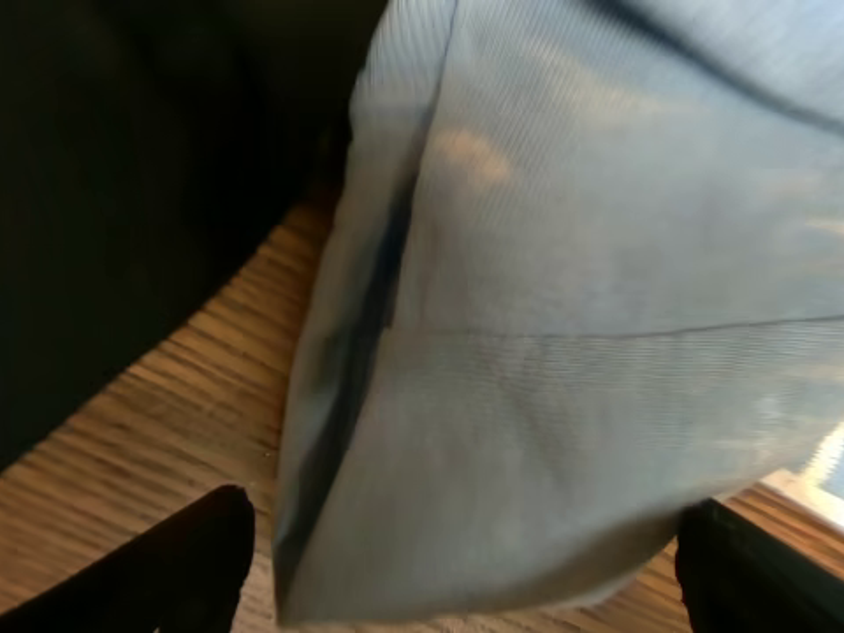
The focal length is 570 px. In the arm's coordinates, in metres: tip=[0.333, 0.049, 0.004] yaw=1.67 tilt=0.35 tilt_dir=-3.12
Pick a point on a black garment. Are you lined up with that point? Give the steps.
Black garment: pixel (118, 120)
Spot straight below the gripper: (464, 520)
Offset right in the picture ≈ -0.052 m
Offset up in the picture ≈ 0.063 m
Picture right, in the arm's axes = (cos(yaw), sin(yaw)) = (cos(1.67), sin(1.67)) = (-0.099, 0.995)
Picture up, in the arm's axes = (-sin(yaw), cos(yaw)) = (-0.995, -0.099)
Move = offset right * picture right + offset up * picture up = -0.052 * (-0.099, 0.995) + 0.063 * (-0.995, -0.099) = (-0.058, -0.058) m
Target = tip + move = (0.333, 0.049) + (-0.058, -0.058) = (0.275, -0.009) m
Distance to move = sqrt((-0.058)^2 + (-0.058)^2) = 0.082 m
Lined up (within 0.02 m)? 0.082 >= 0.02, so no
